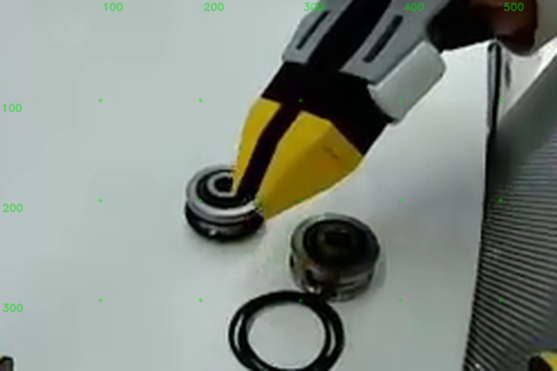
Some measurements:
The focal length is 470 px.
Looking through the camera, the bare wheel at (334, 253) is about 215 mm away.
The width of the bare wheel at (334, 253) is 42 mm.
